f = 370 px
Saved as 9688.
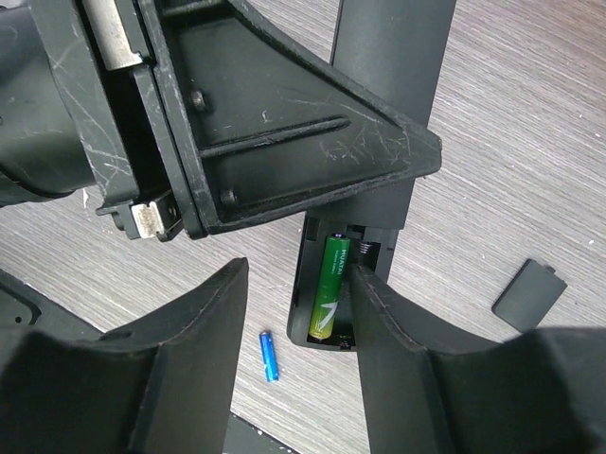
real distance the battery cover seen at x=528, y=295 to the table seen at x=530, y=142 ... 0.13 metres
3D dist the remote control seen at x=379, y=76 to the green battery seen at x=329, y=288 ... 0.08 metres
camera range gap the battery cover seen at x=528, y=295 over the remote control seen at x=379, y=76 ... 0.19 metres
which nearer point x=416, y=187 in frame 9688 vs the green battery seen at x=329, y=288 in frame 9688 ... The green battery seen at x=329, y=288 in frame 9688
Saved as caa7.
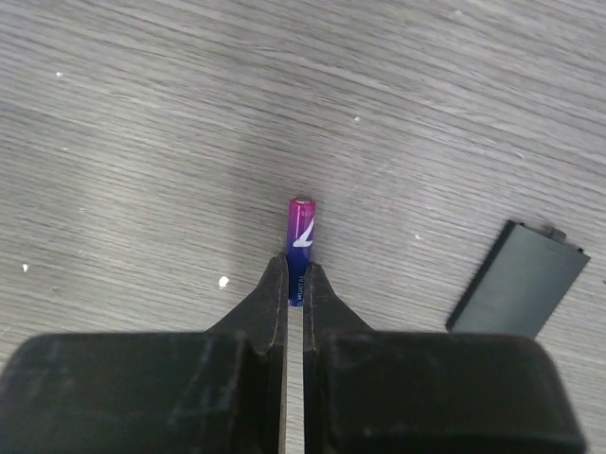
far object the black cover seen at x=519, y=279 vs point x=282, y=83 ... The black cover seen at x=519, y=279
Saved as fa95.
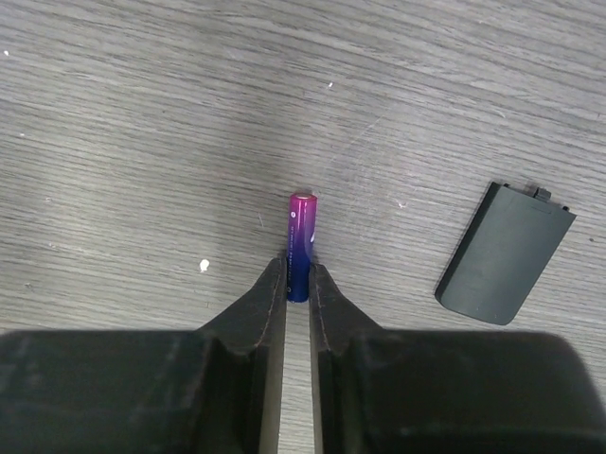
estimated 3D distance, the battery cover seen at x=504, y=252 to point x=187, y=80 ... 0.14 metres
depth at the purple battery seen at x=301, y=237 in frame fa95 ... 0.14 metres
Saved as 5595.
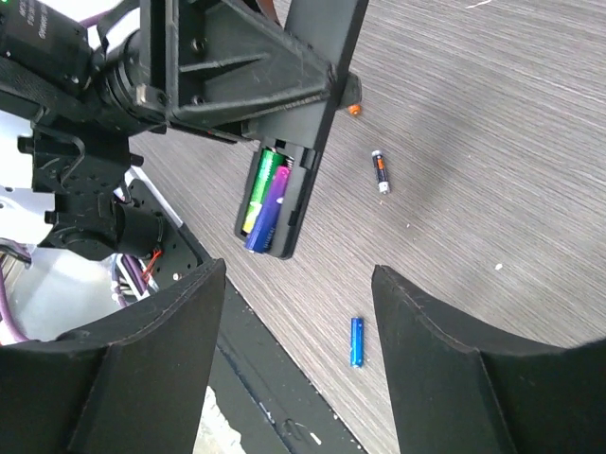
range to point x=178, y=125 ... 0.20 metres
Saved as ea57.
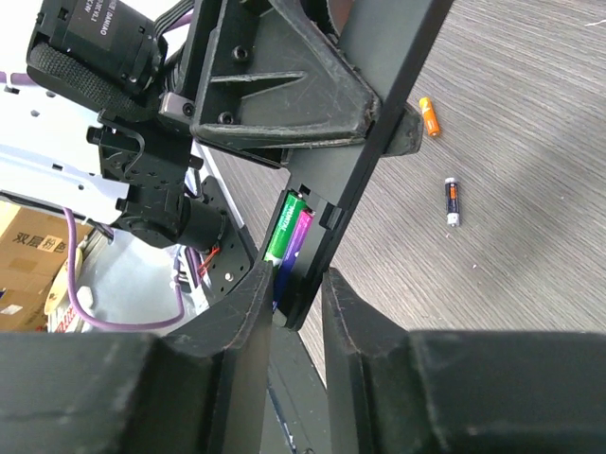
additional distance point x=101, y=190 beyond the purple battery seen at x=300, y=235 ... 0.22 metres
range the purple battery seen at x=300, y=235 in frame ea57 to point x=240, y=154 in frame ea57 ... 0.07 metres
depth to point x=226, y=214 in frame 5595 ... 0.45 metres
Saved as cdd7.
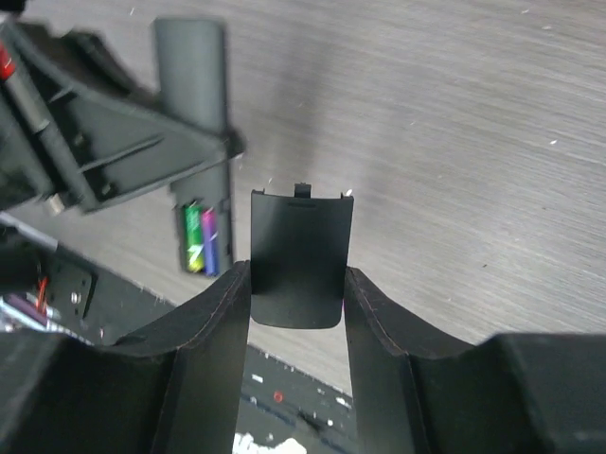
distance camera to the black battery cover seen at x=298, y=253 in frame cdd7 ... 0.14 metres
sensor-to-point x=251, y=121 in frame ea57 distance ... 0.16 metres
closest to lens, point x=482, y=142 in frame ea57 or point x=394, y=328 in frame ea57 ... Point x=394, y=328 in frame ea57
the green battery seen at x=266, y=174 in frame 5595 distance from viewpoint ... 0.18 metres
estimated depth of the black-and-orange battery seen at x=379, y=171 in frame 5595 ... 0.34 metres
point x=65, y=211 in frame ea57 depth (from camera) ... 0.39 metres
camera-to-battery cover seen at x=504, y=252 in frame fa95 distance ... 0.15 metres
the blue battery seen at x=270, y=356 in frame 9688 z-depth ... 0.32 metres
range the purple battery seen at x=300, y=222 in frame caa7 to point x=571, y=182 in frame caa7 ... 0.11 metres
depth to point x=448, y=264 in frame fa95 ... 0.16 metres
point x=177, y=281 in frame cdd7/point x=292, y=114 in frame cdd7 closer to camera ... Point x=292, y=114 in frame cdd7
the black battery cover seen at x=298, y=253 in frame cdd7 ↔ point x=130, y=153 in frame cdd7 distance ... 0.12 metres
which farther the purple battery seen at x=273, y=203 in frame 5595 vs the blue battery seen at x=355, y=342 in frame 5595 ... The blue battery
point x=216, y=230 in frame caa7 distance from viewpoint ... 0.15 metres
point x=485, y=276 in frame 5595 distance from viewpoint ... 0.29 metres
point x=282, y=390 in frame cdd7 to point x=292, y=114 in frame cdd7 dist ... 0.28 metres
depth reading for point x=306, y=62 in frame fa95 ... 0.13 metres
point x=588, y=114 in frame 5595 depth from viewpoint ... 0.28 metres
